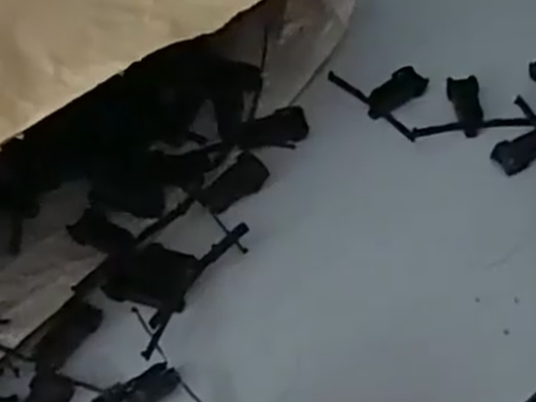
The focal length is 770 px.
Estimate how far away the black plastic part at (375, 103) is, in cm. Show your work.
Edge pixels: (329, 81), (414, 131)
Actual size ~ 7.0 cm
Apparent size = sqrt((414 - 329)**2 + (131 - 81)**2) = 99 px
Depth = focal length * actual size / apparent size = 770 * 7.0 / 99 = 54.4 cm
